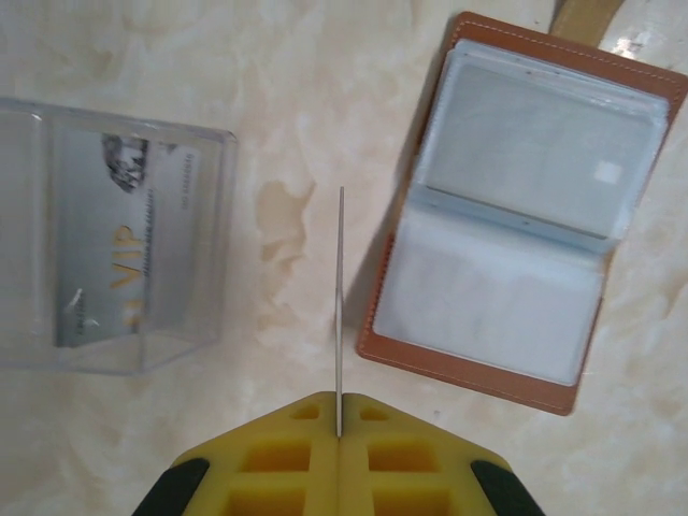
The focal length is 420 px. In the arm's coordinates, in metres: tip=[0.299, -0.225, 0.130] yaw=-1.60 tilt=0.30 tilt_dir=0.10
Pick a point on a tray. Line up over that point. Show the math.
Tray: at (220, 151)
Going straight down, the gripper lands at: (350, 292)
Error right in the image ≈ -0.060 m
Error up in the image ≈ 0.068 m
Image right, in the arm's axes = (cos(yaw), sin(yaw)) = (cos(-1.60), sin(-1.60)) = (-0.029, -1.000)
Image up, in the arm's axes = (-sin(yaw), cos(yaw)) = (1.000, -0.029)
Move = error right × image right + error up × image up = -0.060 × (-0.029, -1.000) + 0.068 × (1.000, -0.029) = (0.070, 0.058) m
Target = tip + move = (0.299, -0.225) + (0.070, 0.058) = (0.369, -0.167) m
Length of the move = √(0.070² + 0.058²) = 0.091 m
Lined up already (within 0.02 m)? 0.091 ≥ 0.02, so no
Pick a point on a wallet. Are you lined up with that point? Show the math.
Wallet: at (516, 247)
Going straight down, the gripper lands at: (350, 292)
Error right in the image ≈ 0.074 m
Error up in the image ≈ 0.025 m
Image right, in the arm's axes = (cos(yaw), sin(yaw)) = (cos(-1.60), sin(-1.60)) = (-0.029, -1.000)
Image up, in the arm's axes = (-sin(yaw), cos(yaw)) = (1.000, -0.029)
Move = error right × image right + error up × image up = 0.074 × (-0.029, -1.000) + 0.025 × (1.000, -0.029) = (0.023, -0.075) m
Target = tip + move = (0.299, -0.225) + (0.023, -0.075) = (0.322, -0.300) m
Length of the move = √(0.023² + (-0.075)²) = 0.078 m
Lined up (within 0.02 m)? 0.078 ≥ 0.02, so no
